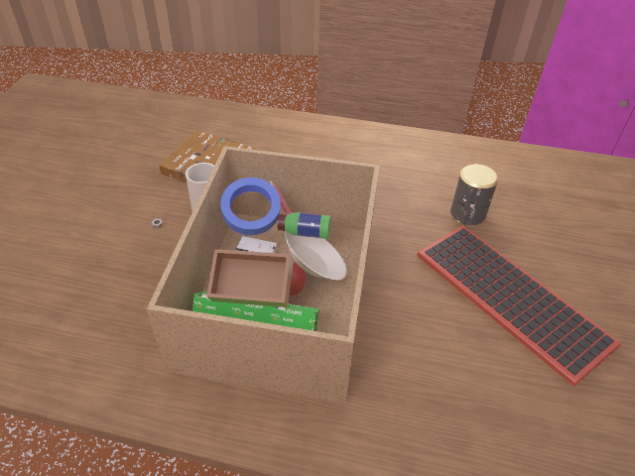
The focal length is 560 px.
**Question:** Could you estimate how far the keyboard seen at 521,304 is from the camera, in mm? Answer in JSON.
**Answer:** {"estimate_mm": 1027}

**Question:** Give me the range from the camera to the plate seen at 317,257. I need it in mm. Answer in JSON.
**Answer:** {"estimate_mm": 1084}

**Question:** What depth does the camera see the tray seen at 250,278 at, in mm? Answer in JSON.
**Answer:** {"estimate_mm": 920}

**Question:** When you look at this photo, can you tell me which of the two, the spot at 188,454 or the spot at 485,271, is positioned farther away from the camera that took it? Answer in JSON.
**Answer:** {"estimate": "spot at 485,271"}

